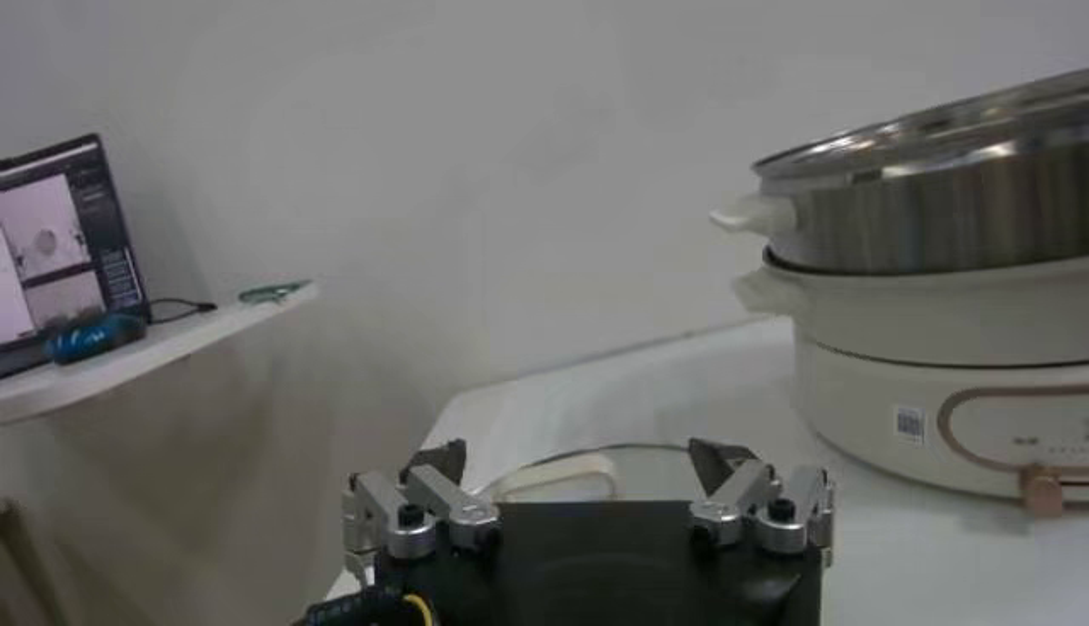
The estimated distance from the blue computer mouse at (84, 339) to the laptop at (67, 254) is 13.5 inches.
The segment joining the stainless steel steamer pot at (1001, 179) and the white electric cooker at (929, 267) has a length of 2.1 inches.
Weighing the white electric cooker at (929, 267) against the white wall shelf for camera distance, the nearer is the white electric cooker.
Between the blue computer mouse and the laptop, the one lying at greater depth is the laptop.
